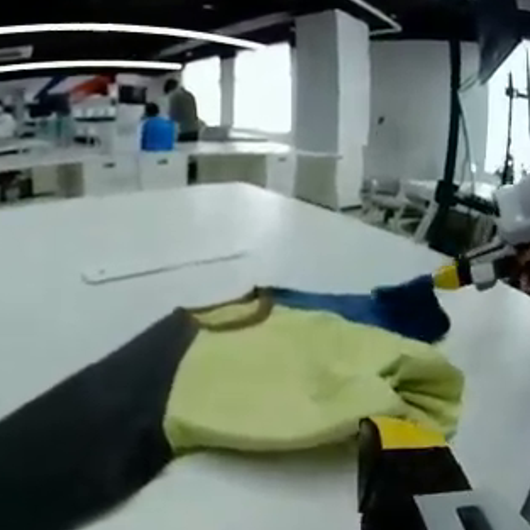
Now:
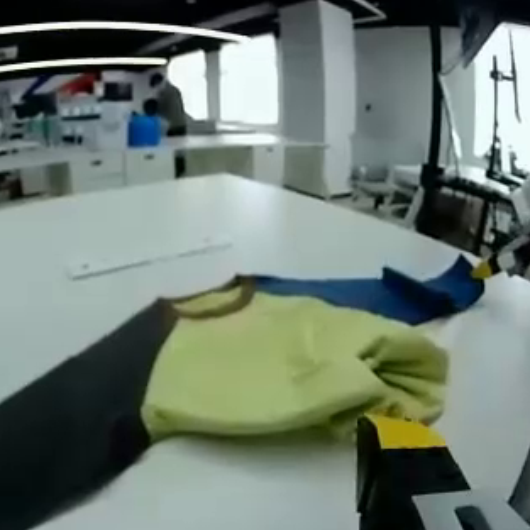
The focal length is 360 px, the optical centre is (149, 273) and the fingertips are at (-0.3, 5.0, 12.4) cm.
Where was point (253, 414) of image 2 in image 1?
[275, 430]
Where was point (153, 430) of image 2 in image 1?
[175, 444]
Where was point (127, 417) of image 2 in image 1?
[149, 429]
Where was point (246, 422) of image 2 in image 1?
[268, 438]
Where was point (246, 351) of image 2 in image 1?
[266, 365]
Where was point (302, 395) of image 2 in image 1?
[324, 412]
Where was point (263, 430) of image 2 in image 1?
[285, 447]
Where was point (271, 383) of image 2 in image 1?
[293, 399]
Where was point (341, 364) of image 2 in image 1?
[362, 382]
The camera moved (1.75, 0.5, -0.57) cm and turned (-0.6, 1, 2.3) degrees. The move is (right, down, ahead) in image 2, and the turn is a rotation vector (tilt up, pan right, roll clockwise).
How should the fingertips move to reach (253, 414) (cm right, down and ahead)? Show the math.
In image 1: (275, 430)
Lens distortion: too large to triangulate
Estimated depth ≈ 23.9 cm
Right of the camera ≈ 7.5 cm
Down from the camera ≈ 10.1 cm
From the fingertips = (right, down, depth) - fingertips = (7.5, 10.1, 23.9) - (-0.3, 5.0, 12.4) = (7.8, 5.1, 11.5) cm
If I closed now, would that point be between the fingertips? no
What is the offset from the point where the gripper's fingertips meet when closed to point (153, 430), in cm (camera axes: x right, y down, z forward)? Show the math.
In image 1: (175, 444)
Lens distortion: too large to triangulate
Estimated depth ≈ 25.5 cm
Right of the camera ≈ 0.3 cm
Down from the camera ≈ 11.9 cm
From the fingertips = (right, down, depth) - fingertips = (0.3, 11.9, 25.5) - (-0.3, 5.0, 12.4) = (0.6, 6.9, 13.1) cm
If I closed now, would that point be between the fingertips? no
